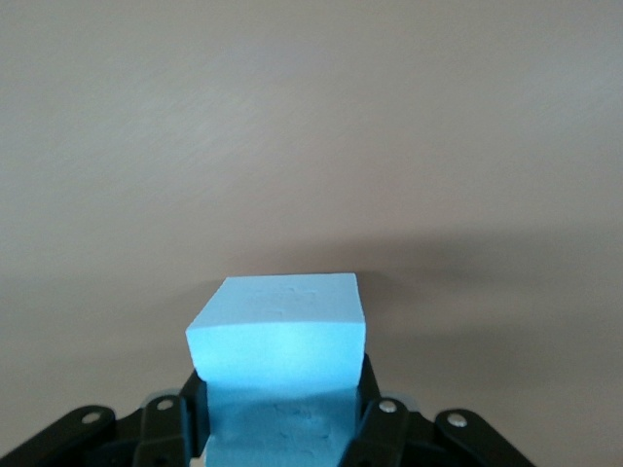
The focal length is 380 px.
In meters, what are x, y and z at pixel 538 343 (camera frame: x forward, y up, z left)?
(0.208, -0.061, -0.125)

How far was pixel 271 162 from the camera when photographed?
0.201 meters

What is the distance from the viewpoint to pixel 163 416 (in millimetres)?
109

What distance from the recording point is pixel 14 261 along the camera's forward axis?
0.210 m

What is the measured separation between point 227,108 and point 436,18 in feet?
0.383

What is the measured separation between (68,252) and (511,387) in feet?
0.854

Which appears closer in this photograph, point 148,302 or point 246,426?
point 246,426

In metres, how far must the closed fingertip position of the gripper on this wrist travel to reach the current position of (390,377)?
0.076

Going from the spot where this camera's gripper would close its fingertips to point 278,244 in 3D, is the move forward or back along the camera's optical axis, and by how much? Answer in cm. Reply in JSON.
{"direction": "forward", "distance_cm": 4.2}

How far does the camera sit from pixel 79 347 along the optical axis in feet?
0.705

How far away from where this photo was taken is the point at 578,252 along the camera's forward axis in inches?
7.94

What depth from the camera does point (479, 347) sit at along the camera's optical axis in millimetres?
209

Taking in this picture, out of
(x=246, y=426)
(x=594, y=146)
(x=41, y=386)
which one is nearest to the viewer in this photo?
(x=246, y=426)

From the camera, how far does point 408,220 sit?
0.202 metres

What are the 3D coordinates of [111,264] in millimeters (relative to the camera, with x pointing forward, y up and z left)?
(209, -16, 113)

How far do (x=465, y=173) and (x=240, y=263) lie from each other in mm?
130

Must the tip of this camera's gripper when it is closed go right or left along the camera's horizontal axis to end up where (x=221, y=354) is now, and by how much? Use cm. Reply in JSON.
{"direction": "left", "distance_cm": 2.1}

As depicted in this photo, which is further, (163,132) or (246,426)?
(163,132)

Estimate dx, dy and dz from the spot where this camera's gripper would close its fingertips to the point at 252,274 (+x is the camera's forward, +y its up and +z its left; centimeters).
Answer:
(4.4, 3.8, 2.3)

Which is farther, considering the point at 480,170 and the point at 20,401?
the point at 20,401

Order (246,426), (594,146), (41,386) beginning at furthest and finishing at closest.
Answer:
(41,386), (594,146), (246,426)

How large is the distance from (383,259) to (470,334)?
0.065 metres

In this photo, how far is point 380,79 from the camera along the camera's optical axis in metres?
0.194

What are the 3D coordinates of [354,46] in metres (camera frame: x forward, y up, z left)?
(0.193, 0.097, -0.021)

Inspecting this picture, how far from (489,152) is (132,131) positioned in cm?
19.0

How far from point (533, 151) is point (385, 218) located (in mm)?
85

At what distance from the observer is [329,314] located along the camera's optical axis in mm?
132
